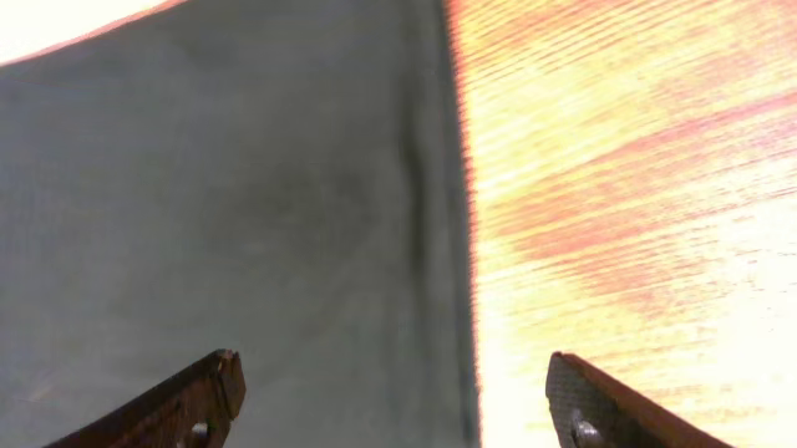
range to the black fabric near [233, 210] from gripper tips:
0.124 m
